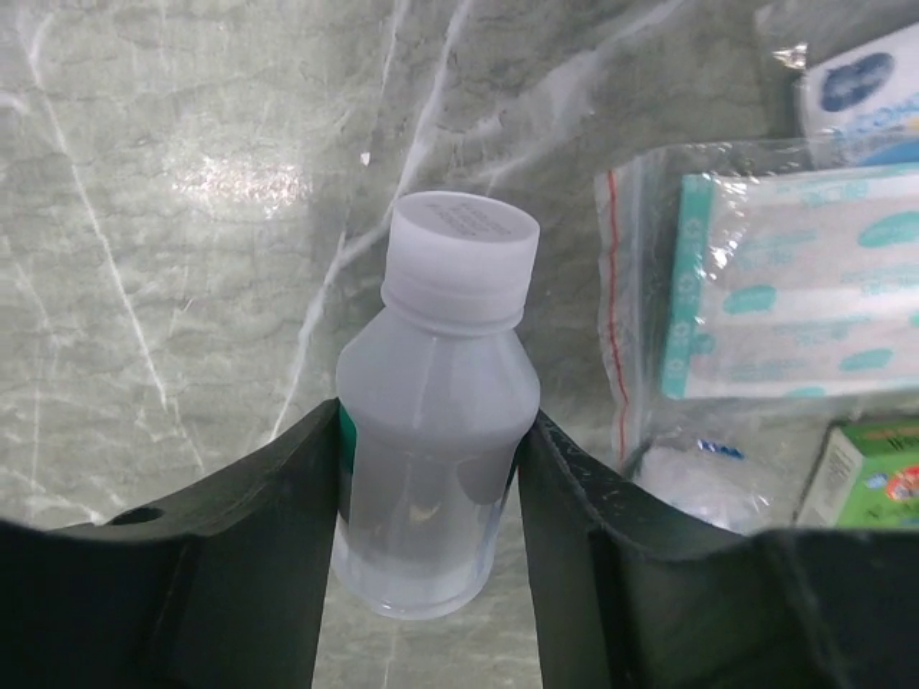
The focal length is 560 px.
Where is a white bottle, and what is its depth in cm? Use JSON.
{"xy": [438, 383], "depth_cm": 10.9}
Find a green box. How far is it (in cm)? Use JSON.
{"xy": [863, 487], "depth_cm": 17.1}
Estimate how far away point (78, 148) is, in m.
0.125
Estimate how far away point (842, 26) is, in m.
0.118
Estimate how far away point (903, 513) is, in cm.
17.6
